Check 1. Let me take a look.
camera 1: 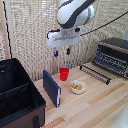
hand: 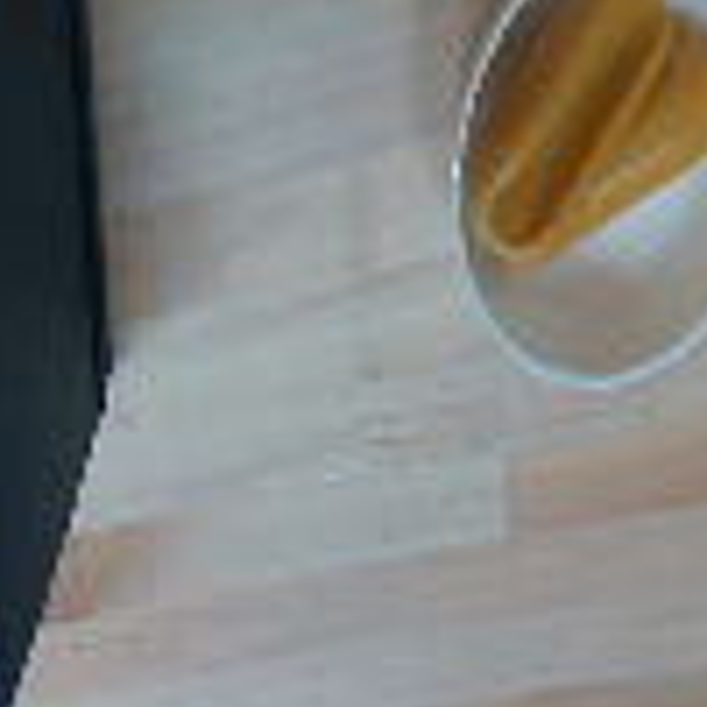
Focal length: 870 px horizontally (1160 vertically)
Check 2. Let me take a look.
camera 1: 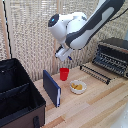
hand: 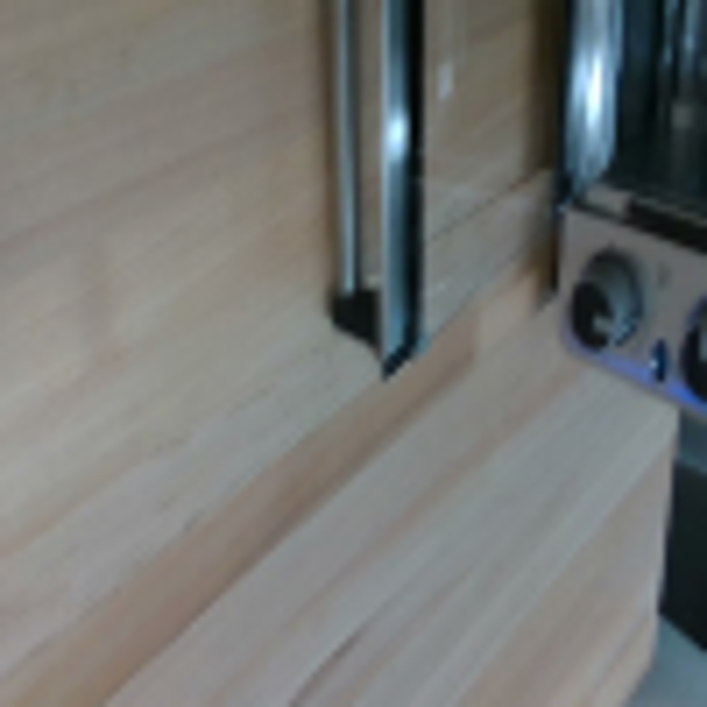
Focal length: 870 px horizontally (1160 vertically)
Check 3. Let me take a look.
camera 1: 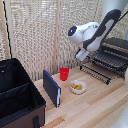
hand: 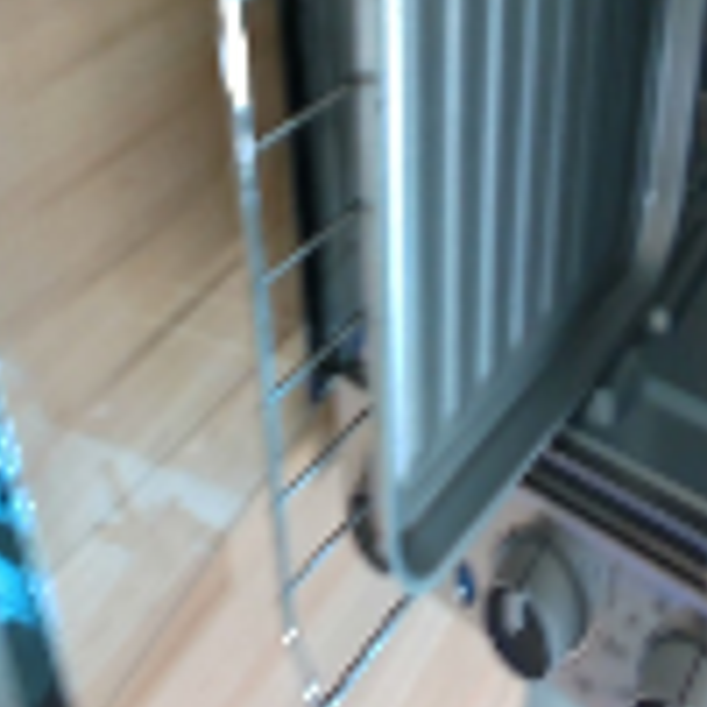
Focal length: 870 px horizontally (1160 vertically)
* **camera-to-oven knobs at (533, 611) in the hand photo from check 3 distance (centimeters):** 31.7
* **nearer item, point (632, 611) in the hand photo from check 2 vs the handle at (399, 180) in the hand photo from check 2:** handle at (399, 180) in the hand photo from check 2
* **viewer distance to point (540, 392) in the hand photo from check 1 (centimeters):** 37.4
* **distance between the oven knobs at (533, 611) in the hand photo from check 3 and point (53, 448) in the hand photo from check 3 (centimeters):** 17.3
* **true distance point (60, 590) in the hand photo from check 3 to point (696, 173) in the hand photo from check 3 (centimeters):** 32.4
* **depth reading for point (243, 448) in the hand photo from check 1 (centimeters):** 37.9
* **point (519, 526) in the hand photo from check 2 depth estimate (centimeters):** 60.9
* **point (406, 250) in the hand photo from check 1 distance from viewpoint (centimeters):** 34.8
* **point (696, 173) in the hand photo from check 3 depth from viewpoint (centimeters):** 43.2
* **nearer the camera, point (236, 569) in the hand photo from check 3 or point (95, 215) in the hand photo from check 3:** point (95, 215) in the hand photo from check 3
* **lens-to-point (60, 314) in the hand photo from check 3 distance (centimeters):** 27.3
